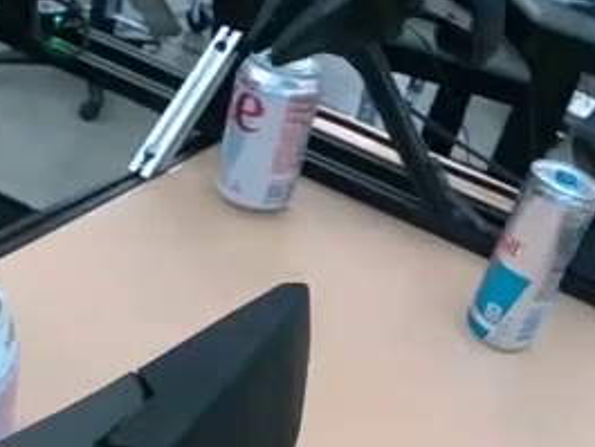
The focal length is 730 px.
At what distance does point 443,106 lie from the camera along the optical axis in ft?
3.69

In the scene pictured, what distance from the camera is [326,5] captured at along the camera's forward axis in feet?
1.25

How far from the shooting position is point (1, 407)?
0.919 ft

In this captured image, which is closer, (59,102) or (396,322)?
(396,322)

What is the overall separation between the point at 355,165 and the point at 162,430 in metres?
0.68

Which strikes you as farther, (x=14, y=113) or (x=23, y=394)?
(x=14, y=113)

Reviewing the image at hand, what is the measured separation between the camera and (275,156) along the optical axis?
0.60 m

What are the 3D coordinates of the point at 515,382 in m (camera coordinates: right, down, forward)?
(0.158, 0.116, 0.516)

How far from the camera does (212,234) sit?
1.957 ft

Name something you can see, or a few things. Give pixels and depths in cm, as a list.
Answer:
- blue can (533, 252): 50.1 cm

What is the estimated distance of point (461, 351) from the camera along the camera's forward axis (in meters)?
0.54

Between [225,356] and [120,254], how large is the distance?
1.566ft

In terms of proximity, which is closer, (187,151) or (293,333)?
(293,333)

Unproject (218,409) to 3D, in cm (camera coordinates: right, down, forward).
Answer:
(-0.7, 1.8, 7.4)

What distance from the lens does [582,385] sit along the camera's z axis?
1.740ft

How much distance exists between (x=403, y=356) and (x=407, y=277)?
0.10 metres

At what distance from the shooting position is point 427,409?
1.560ft

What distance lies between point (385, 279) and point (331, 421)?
173mm
